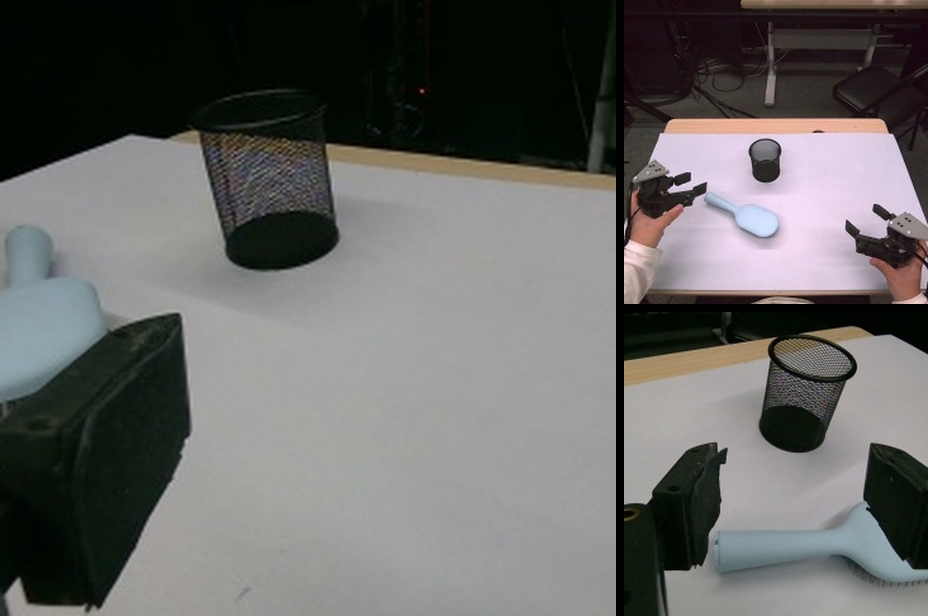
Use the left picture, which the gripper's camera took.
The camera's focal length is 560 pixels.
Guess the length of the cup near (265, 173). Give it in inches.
Approx. 5.0 inches
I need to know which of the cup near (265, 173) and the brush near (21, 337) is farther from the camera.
The cup
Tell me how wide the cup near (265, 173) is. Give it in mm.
Approx. 76 millimeters
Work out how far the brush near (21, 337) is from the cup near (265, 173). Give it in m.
Approx. 0.160 meters
